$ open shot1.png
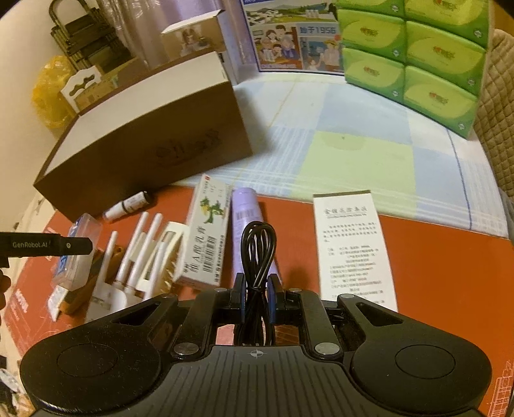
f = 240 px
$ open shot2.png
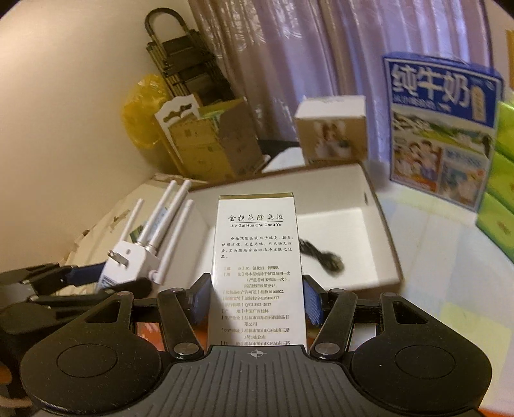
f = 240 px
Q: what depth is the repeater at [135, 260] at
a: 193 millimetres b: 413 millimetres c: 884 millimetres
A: a
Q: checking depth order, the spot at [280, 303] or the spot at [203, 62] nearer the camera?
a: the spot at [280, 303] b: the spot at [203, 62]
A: a
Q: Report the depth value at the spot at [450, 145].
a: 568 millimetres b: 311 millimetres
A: b
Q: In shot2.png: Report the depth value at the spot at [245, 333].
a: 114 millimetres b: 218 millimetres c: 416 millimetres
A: a
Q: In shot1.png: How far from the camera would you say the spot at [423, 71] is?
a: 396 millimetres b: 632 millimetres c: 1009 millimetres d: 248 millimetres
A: d
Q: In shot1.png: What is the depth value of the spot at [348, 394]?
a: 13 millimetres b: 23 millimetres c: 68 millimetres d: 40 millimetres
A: d
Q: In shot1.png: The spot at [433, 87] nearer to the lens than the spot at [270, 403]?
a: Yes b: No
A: b
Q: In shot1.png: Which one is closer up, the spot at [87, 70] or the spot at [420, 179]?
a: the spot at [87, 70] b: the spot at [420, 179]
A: b
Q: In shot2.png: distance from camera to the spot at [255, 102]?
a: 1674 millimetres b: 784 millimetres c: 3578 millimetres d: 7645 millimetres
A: a
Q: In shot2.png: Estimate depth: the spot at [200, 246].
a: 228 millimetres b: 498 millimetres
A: b
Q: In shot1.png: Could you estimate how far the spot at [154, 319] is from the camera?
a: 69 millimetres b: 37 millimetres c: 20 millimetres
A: a
